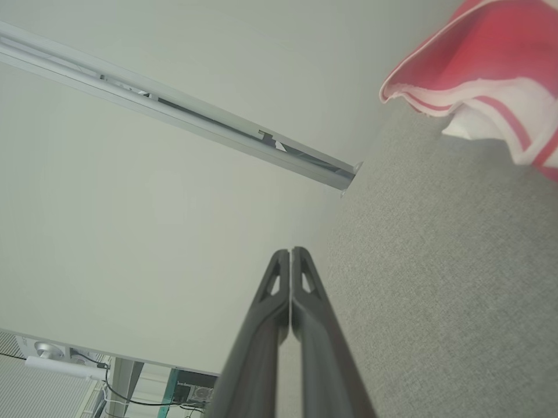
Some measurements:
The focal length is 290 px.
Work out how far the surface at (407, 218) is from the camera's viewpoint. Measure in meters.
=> The depth is 0.249 meters.
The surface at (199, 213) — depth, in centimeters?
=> Close to 80.4 centimeters.
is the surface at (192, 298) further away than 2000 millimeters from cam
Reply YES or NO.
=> NO
